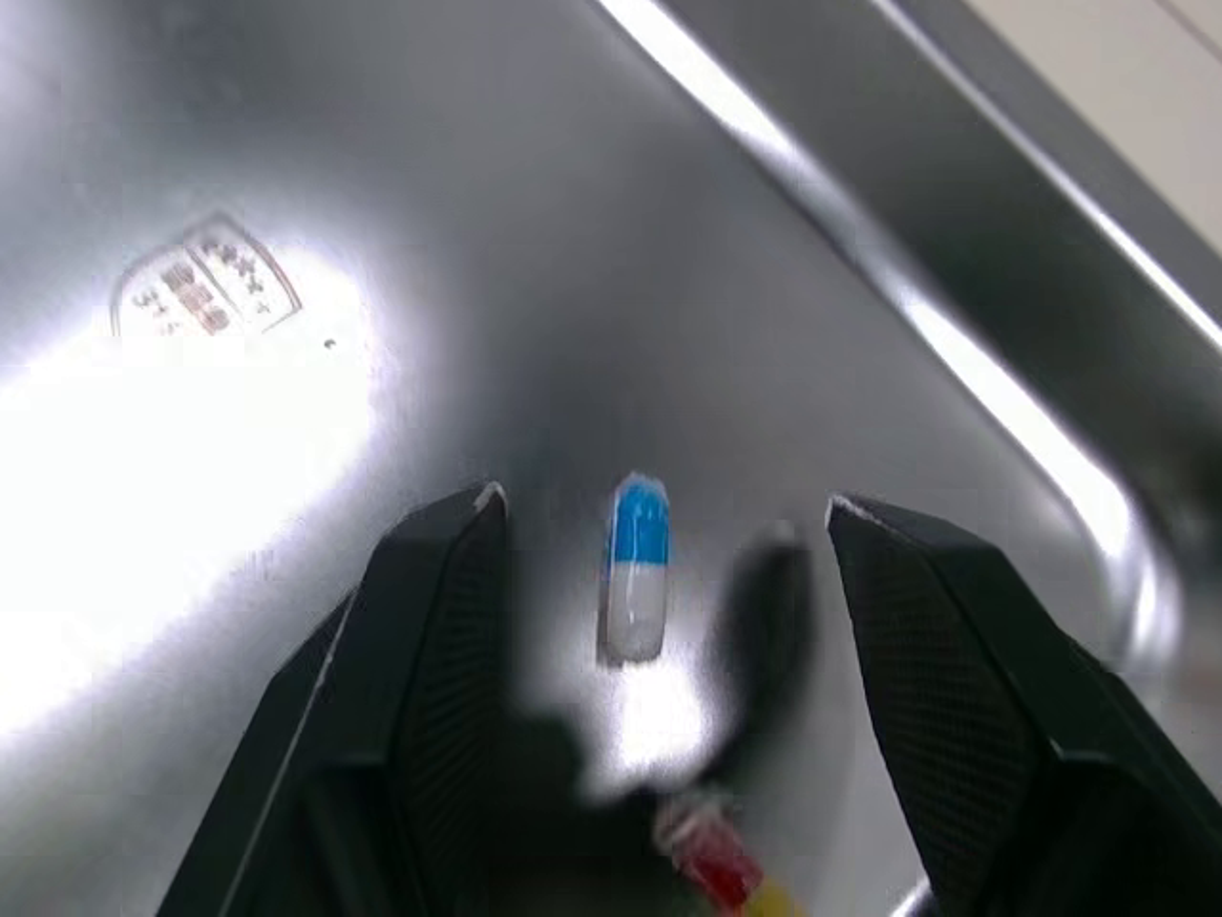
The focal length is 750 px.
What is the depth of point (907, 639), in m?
0.08
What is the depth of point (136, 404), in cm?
10.5
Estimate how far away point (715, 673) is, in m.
0.11
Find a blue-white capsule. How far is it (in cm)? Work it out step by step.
Pixel: (638, 539)
Opposite edges: (633, 662), (641, 475)
Apparent size = sqrt((641 - 633)^2 + (662 - 475)^2) = 187 px
Physical size ≈ 2.8 cm
Distance from the camera = focal length * physical size / apparent size = 750 * 2.8 / 187 = 11.2 cm
